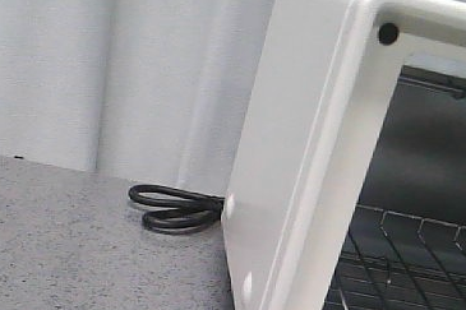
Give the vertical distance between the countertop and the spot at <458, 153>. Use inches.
4.2
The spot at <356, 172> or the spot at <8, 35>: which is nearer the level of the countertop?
spot at <8, 35>
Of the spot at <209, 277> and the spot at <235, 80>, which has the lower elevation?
spot at <209, 277>
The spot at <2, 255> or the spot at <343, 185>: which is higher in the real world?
spot at <343, 185>
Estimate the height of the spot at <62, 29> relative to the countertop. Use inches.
4.8
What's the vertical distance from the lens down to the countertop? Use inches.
7.8
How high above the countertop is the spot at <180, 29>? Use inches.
5.6
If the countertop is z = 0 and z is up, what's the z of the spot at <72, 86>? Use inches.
3.0
